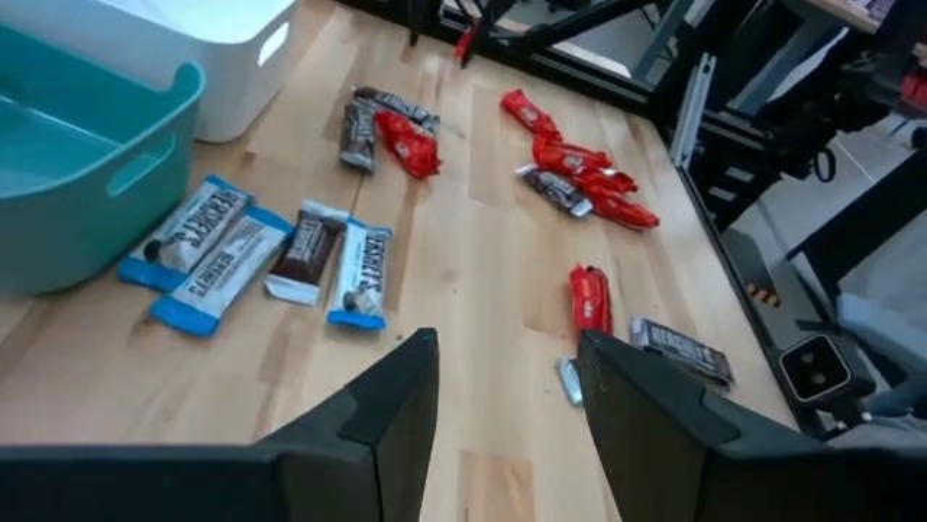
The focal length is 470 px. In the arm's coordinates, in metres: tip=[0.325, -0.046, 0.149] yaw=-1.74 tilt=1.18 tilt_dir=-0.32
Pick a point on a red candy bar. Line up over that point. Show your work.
Red candy bar: at (410, 142)
Going straight down, the gripper lands: below the image
Error right in the image ~ -0.018 m
Error up in the image ~ 0.287 m
Image right, in the arm's axes = (cos(yaw), sin(yaw)) = (cos(-1.74), sin(-1.74)) = (-0.168, -0.986)
Image up, in the arm's axes = (-sin(yaw), cos(yaw)) = (0.986, -0.168)
Move = error right * image right + error up * image up = -0.018 * (-0.168, -0.986) + 0.287 * (0.986, -0.168) = (0.286, -0.030) m
New position = tip + move = (0.325, -0.046) + (0.286, -0.030) = (0.611, -0.076) m
Length of the move = sqrt(0.286**2 + (-0.030)**2) = 0.288 m
Lined up to begin with (within 0.02 m)? 0.288 >= 0.02, so no
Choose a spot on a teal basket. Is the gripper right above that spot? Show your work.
Teal basket: at (94, 131)
Going straight down, the gripper lands: below the image
Error right in the image ~ -0.213 m
Error up in the image ~ 0.204 m
Image right, in the arm's axes = (cos(yaw), sin(yaw)) = (cos(-1.74), sin(-1.74)) = (-0.168, -0.986)
Image up, in the arm's axes = (-sin(yaw), cos(yaw)) = (0.986, -0.168)
Move = error right * image right + error up * image up = -0.213 * (-0.168, -0.986) + 0.204 * (0.986, -0.168) = (0.237, 0.176) m
New position = tip + move = (0.325, -0.046) + (0.237, 0.176) = (0.562, 0.130) m
Length of the move = sqrt(0.237**2 + 0.176**2) = 0.295 m
Lined up (within 0.02 m)? 0.295 >= 0.02, so no
